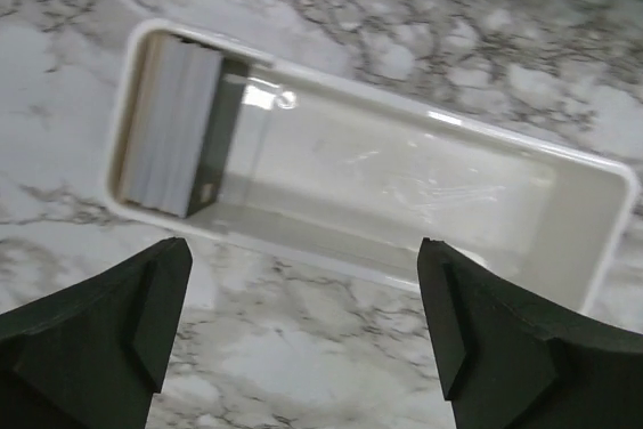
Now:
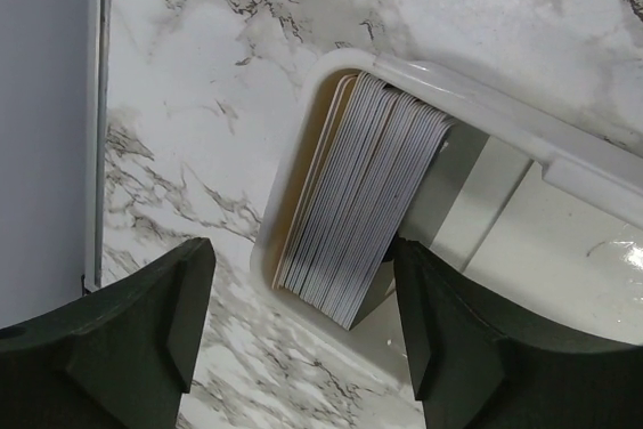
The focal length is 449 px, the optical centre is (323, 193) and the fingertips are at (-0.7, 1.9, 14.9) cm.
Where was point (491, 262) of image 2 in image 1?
[268, 168]
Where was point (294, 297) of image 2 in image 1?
[137, 205]
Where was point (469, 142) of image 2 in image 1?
[236, 78]
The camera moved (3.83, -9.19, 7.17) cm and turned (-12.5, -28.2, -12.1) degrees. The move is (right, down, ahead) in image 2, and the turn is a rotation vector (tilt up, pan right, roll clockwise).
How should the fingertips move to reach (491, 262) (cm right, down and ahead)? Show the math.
Same point in image 1: (268, 168)
Lens distortion: small
Corrected for the turn = (268, 168) rotated by (12.5, 28.2, 12.1) degrees = (518, 73)
Shift in y = 73 − 262 = -189 px
Pixels from centre = 73 − 193 = -120 px
Depth = (focal length × move down − pixels from centre × move ahead) ÷ shift = (449 × (-9.19) − (-120) × 7.17) ÷ (-189) = (-4126.31 − (-860.4)) ÷ (-189) = -3265.91 ÷ (-189) = 17.3 cm
Right of the camera = (x − centre x) × depth ÷ focal length = (491 − 323) × 17.3 ÷ 449 = 6.5 cm
Down from the camera = (y − centre y) × depth ÷ focal length = (262 − 193) × 17.3 ÷ 449 = 2.7 cm
Offset = (right, down, depth) − fingertips = (6.5, 2.7, 17.3) − (-0.7, 1.9, 14.9) = (7.2, 0.8, 2.4) cm
Between the fingers? no
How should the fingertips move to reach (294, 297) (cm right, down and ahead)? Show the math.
Same point in image 1: (137, 205)
Lens distortion: small
Corrected for the turn = (137, 205) rotated by (12.5, 28.2, 12.1) degrees = (377, 93)
Shift in y = 93 − 297 = -204 px
Pixels from centre = 93 − 193 = -100 px
Depth = (focal length × move down − pixels from centre × move ahead) ÷ shift = (449 × (-9.19) − (-100) × 7.17) ÷ (-204) = (-4126.31 − (-717)) ÷ (-204) = -3409.31 ÷ (-204) = 16.7 cm
Right of the camera = (x − centre x) × depth ÷ focal length = (294 − 323) × 16.7 ÷ 449 = -1.1 cm
Down from the camera = (y − centre y) × depth ÷ focal length = (297 − 193) × 16.7 ÷ 449 = 3.9 cm
Offset = (right, down, depth) − fingertips = (-1.1, 3.9, 16.7) − (-0.7, 1.9, 14.9) = (-0.4, 2.0, 1.8) cm
Between the fingers? no
